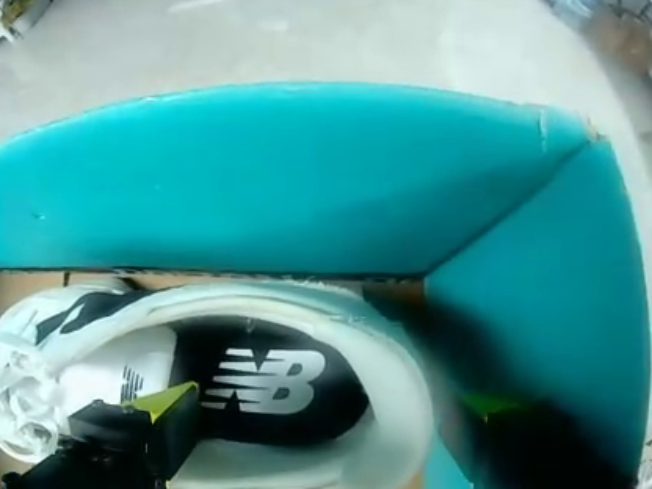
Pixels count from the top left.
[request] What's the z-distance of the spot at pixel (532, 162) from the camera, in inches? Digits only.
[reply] 2.7
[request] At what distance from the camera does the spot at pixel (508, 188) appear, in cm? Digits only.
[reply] 8.1
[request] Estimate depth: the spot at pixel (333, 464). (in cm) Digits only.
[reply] 8.8
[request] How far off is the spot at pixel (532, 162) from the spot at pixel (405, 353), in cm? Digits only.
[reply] 5.6
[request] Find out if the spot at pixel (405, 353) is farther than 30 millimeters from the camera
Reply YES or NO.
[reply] YES
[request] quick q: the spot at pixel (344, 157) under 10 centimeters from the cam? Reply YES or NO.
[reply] YES
